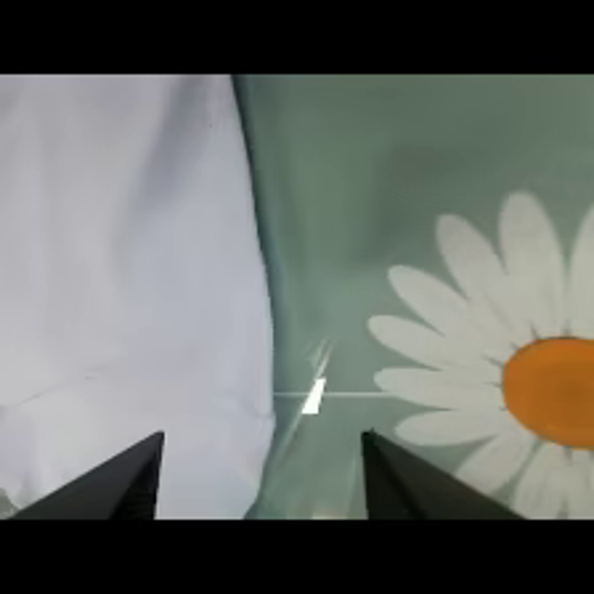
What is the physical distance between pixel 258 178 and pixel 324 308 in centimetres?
4.8

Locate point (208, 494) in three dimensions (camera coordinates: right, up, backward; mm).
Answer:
(-24, -81, -299)

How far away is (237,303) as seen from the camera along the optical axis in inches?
8.87

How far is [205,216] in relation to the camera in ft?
0.695

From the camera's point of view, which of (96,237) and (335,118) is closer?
(335,118)

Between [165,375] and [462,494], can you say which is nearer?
[462,494]

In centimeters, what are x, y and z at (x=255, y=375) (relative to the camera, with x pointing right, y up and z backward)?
(-0.1, -1.7, -23.9)

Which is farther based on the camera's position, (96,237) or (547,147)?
(96,237)

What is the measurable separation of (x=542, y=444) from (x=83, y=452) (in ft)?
0.788

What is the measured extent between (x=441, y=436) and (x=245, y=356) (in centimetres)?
7.8

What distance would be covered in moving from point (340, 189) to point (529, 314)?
0.211 feet

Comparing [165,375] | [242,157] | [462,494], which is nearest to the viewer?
[462,494]

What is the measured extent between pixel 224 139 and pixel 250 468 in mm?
145

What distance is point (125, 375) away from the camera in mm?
282

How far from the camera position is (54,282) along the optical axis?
0.899 feet

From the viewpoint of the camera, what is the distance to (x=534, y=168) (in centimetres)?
15.2

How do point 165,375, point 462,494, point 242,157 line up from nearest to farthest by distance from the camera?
1. point 462,494
2. point 242,157
3. point 165,375

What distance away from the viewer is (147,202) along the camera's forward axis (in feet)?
0.729

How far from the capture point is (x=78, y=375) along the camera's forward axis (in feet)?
0.994

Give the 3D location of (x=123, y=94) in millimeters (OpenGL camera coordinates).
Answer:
(-45, 79, -204)

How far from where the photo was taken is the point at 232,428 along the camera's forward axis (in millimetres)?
262

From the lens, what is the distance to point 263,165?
190mm
